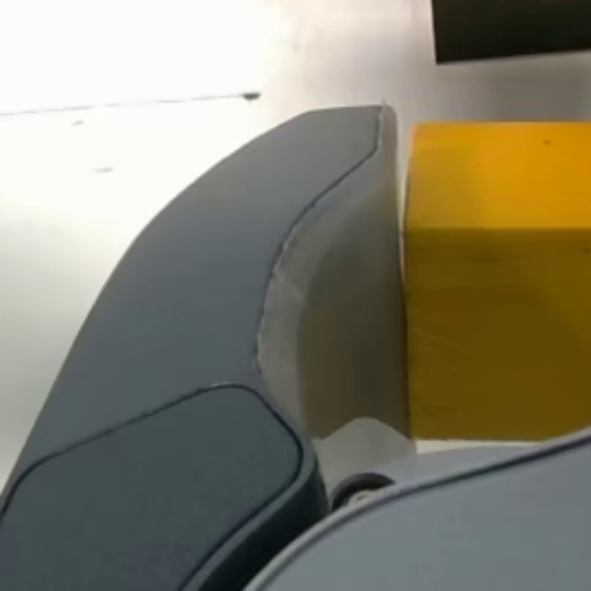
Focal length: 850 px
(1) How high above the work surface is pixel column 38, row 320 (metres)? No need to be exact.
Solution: 0.00 m.
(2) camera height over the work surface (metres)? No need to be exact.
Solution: 0.22 m.
